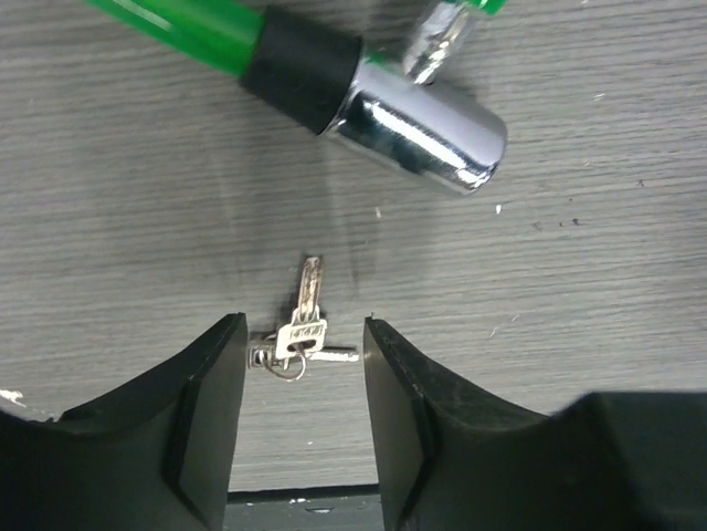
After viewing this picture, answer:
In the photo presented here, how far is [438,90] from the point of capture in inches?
4.01

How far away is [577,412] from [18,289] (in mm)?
165

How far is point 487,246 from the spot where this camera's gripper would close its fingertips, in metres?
0.062

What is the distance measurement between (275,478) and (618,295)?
0.179 meters

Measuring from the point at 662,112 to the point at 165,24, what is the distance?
119 mm

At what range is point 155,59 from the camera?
10.4 centimetres

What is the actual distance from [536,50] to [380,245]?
6.4 cm

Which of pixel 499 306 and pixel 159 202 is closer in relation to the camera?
pixel 159 202

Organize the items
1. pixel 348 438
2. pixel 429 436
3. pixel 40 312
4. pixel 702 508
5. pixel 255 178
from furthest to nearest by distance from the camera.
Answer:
pixel 348 438, pixel 40 312, pixel 255 178, pixel 429 436, pixel 702 508

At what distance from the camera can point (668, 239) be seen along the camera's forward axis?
0.155m

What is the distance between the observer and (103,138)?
11.5 centimetres

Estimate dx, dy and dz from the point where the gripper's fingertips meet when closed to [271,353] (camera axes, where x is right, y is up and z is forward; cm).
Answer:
(-1.3, -1.3, 2.2)

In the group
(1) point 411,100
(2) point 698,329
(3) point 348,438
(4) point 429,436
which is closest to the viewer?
(4) point 429,436

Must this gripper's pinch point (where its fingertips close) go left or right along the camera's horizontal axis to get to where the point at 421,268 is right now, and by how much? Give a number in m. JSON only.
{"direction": "right", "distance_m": 0.038}

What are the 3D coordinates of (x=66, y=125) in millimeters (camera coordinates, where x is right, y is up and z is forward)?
(-71, 35, 112)

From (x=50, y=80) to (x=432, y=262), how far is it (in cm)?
11.4

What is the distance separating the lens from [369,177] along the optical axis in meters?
0.130

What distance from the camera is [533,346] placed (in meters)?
0.185

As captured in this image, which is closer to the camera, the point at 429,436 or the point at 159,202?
the point at 429,436

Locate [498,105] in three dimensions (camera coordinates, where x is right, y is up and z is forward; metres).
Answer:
(0.035, 0.039, 0.120)

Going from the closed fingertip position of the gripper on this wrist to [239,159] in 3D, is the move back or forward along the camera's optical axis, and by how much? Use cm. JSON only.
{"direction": "back", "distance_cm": 2.6}

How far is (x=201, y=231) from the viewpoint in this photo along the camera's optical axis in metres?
0.136

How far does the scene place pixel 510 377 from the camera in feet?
0.651

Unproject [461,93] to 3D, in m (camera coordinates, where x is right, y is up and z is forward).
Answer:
(0.026, 0.041, 0.117)

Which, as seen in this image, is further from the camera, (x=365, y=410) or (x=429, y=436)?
(x=365, y=410)

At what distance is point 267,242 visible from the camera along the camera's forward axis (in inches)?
5.58

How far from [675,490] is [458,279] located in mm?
127
